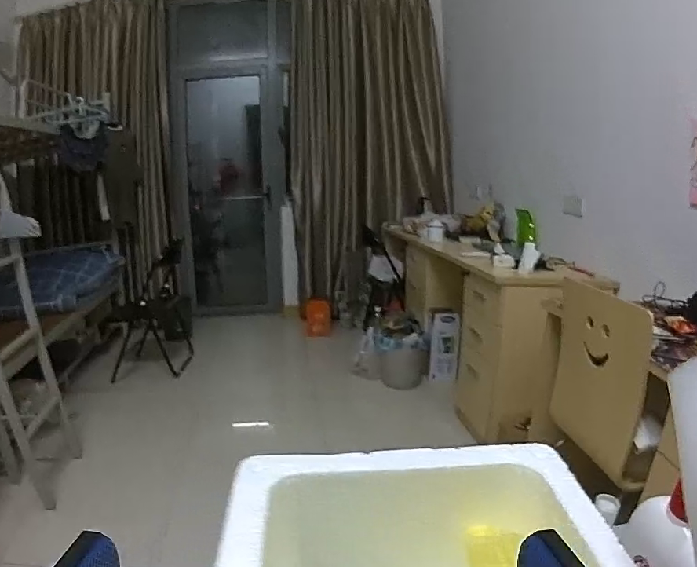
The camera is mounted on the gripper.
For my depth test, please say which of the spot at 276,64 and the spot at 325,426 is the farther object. the spot at 276,64
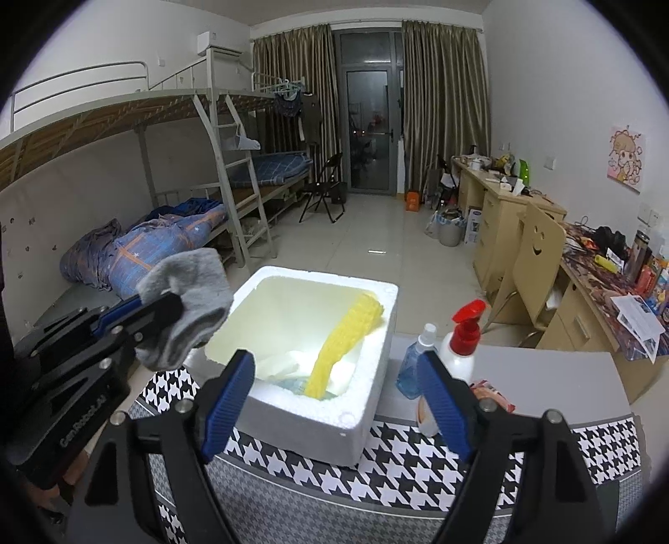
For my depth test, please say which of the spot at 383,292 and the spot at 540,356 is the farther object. the spot at 540,356
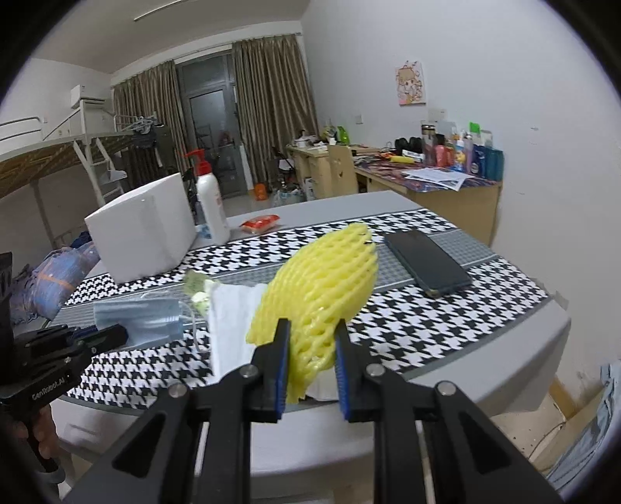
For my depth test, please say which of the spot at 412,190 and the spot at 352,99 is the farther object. the spot at 352,99
